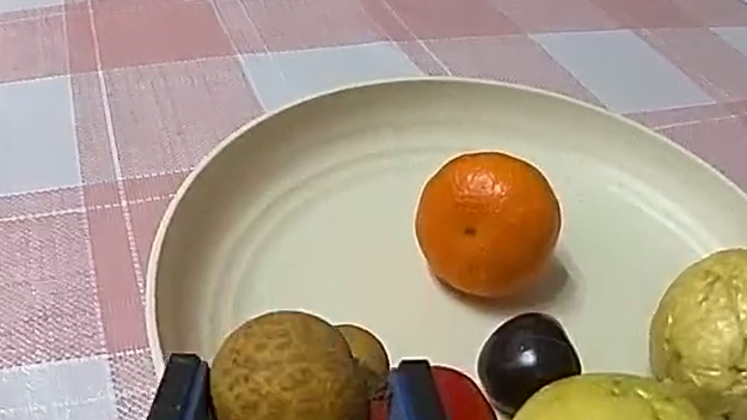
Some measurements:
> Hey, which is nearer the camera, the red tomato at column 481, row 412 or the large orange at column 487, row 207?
The red tomato sits closer.
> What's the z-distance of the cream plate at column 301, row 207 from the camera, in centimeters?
Depth: 23.1 centimeters.
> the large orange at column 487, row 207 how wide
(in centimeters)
I'd estimate 4.0 centimeters.
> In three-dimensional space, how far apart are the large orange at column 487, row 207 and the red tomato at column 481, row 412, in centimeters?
It's about 6.2 centimeters.
